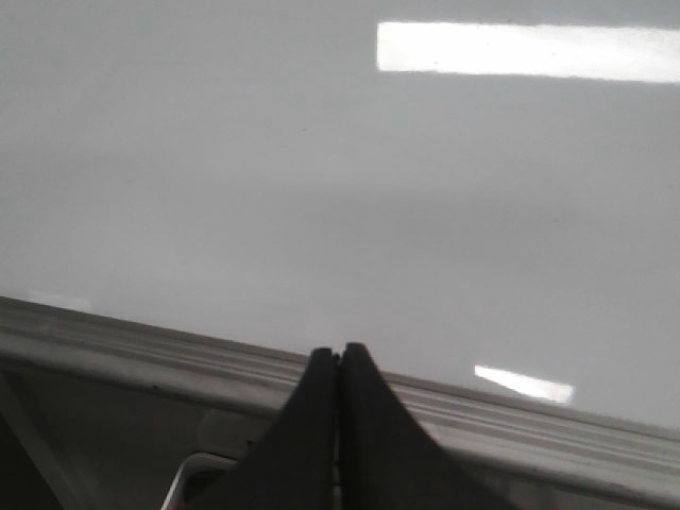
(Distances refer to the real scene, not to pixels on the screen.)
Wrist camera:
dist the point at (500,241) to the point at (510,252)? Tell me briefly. About 0.4 cm, straight-line.
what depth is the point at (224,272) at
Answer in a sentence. It's roughly 18.1 cm from the lens.
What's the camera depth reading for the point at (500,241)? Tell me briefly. 16.8 cm from the camera.
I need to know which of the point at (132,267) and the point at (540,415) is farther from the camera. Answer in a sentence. The point at (132,267) is further away.
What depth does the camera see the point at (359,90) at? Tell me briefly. Depth: 18.0 cm.
